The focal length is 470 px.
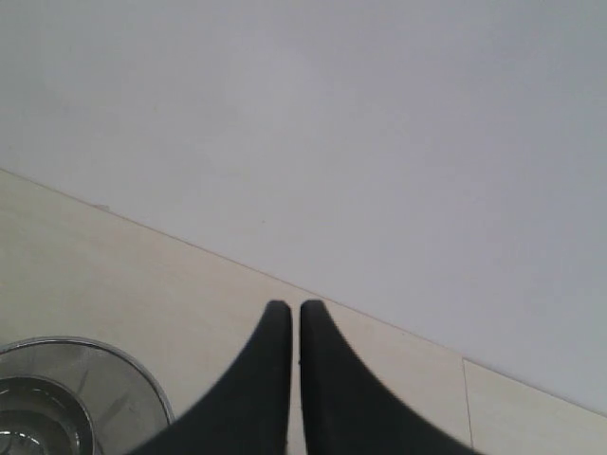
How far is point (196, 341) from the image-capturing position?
0.588 m

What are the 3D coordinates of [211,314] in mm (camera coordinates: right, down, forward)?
(-122, 143, 623)

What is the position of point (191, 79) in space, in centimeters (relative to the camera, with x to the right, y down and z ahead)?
(-12.1, -13.8, 50.9)

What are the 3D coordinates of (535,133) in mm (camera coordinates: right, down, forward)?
(239, -76, 485)

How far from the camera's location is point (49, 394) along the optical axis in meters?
0.432

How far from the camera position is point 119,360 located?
1.534 ft

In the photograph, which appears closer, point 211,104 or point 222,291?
point 211,104

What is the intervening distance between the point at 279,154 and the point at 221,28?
5.98 inches

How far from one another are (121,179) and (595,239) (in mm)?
592

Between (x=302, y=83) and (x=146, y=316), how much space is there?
1.123 feet

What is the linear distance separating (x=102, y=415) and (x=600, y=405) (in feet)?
2.460

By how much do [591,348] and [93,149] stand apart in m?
0.738

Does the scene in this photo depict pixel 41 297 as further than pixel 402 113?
Yes

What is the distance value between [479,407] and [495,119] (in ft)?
1.425

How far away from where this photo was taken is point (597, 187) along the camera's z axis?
1.677ft

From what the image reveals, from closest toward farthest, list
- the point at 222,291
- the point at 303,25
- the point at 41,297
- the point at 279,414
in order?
the point at 279,414, the point at 303,25, the point at 41,297, the point at 222,291

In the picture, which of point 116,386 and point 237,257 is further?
point 237,257

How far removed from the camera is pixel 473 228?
57.5cm

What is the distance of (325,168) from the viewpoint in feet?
1.820

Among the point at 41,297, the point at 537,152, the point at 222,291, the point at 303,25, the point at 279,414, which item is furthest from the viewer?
the point at 222,291

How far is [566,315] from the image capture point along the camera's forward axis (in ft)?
2.107

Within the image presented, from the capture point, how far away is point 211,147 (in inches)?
22.19

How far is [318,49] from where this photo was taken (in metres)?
0.465
